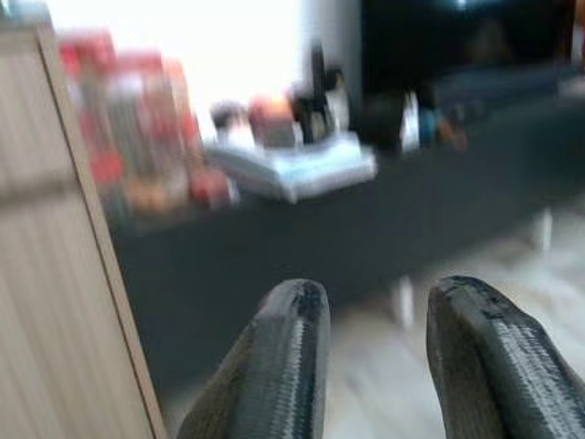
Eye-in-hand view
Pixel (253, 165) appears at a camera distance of 1.073 metres.
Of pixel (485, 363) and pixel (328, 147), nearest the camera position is pixel (485, 363).
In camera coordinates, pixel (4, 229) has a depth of 0.662 metres.
